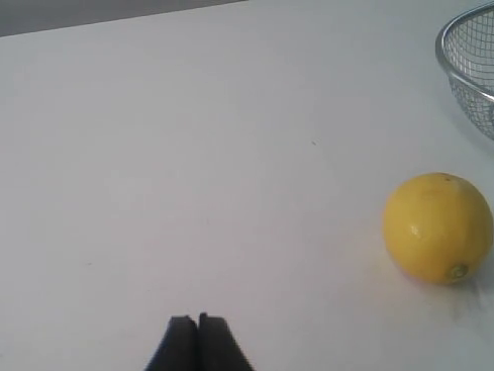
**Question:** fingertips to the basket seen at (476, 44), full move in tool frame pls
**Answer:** Right 23.0 centimeters, up 6.2 centimeters, forward 33.1 centimeters.

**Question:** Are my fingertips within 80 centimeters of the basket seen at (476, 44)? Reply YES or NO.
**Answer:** YES.

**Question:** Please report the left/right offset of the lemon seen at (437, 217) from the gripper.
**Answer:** Right 12.3 centimeters.

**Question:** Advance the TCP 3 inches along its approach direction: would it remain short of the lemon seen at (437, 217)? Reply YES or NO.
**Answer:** YES.

